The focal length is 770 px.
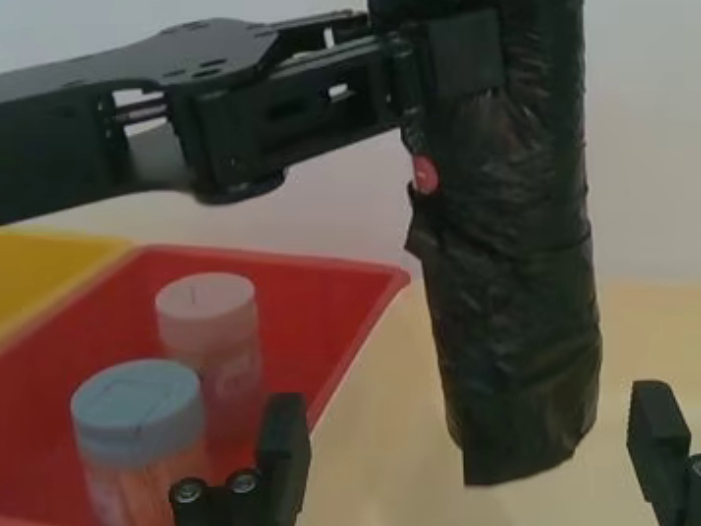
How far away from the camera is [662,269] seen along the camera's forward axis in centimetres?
46.7

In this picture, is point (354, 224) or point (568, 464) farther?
point (354, 224)

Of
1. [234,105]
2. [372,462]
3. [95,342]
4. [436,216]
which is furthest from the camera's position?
[95,342]

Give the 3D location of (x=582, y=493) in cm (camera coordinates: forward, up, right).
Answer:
(37.5, -11.4, 11.5)

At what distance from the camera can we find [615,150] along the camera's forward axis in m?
0.451

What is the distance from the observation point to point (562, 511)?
366mm

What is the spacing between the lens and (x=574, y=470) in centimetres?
38.9

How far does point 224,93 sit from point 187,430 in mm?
201

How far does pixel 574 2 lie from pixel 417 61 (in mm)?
43

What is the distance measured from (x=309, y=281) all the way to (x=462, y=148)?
0.967ft

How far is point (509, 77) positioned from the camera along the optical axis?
18.2cm

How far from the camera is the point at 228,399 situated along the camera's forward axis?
0.413 m

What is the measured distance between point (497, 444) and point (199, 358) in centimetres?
21.8

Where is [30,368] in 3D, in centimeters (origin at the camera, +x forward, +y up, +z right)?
(41.2, -5.3, -16.1)

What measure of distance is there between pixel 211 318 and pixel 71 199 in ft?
0.756

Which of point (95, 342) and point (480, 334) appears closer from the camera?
point (480, 334)

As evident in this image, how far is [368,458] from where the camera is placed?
0.369m

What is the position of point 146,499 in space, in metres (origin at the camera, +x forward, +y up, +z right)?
(0.320, -0.094, -0.080)

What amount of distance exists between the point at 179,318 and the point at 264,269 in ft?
0.317

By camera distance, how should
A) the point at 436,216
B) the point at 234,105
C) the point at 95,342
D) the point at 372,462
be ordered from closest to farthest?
the point at 234,105 → the point at 436,216 → the point at 372,462 → the point at 95,342

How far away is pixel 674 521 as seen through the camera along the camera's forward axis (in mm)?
139

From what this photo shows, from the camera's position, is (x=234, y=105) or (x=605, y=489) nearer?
(x=234, y=105)

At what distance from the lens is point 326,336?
0.482 meters
